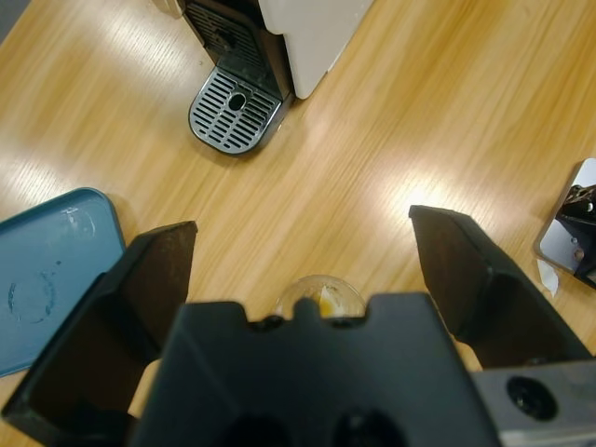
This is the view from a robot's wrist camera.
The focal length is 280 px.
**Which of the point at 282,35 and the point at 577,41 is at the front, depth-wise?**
The point at 282,35

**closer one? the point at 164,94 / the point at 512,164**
The point at 512,164

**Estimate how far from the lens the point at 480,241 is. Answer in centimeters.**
Roughly 8.3 centimetres

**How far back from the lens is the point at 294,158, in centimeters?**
Roughly 29.3 centimetres

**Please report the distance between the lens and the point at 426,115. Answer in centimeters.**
Roughly 28.4 centimetres

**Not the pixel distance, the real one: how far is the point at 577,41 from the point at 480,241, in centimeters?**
Roughly 37.0 centimetres

